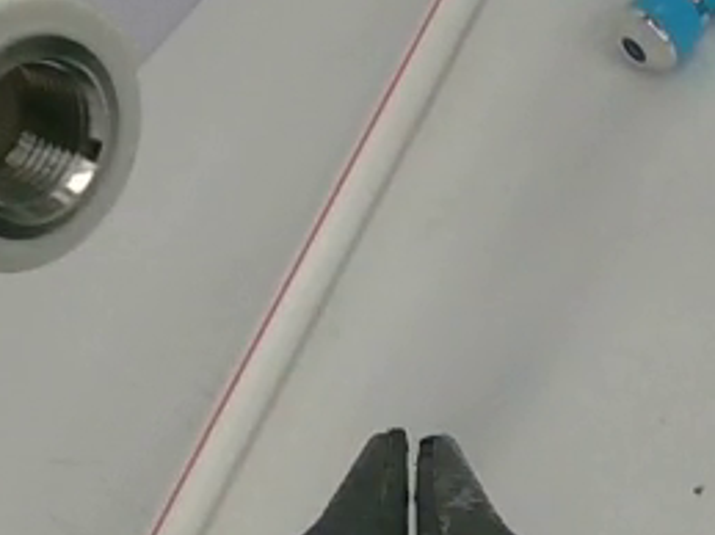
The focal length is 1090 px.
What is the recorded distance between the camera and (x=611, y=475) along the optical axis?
46.5 cm

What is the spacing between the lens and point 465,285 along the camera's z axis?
539 mm

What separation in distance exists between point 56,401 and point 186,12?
0.857 ft

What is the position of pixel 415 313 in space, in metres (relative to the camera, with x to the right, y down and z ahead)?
(0.030, 0.023, 0.545)

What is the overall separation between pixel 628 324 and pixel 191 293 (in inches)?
9.86

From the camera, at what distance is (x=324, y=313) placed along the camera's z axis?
22.43 inches

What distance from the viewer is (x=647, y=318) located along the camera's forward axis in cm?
48.8

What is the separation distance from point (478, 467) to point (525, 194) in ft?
0.47

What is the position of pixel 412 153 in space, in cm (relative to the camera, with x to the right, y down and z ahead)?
(3.0, -6.1, 58.8)

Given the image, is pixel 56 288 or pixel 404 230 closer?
pixel 404 230

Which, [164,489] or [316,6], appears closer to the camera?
[164,489]

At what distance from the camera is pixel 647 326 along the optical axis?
19.14 inches

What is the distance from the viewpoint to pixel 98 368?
62.4 cm

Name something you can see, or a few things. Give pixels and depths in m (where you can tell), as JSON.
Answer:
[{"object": "open threaded socket", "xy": [45, 147]}, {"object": "table", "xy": [694, 373], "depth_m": 0.467}]

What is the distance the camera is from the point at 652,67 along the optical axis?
0.53 m

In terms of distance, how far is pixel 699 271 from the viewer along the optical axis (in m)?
0.49

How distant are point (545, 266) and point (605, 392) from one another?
7.4 centimetres

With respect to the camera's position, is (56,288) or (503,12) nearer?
(503,12)
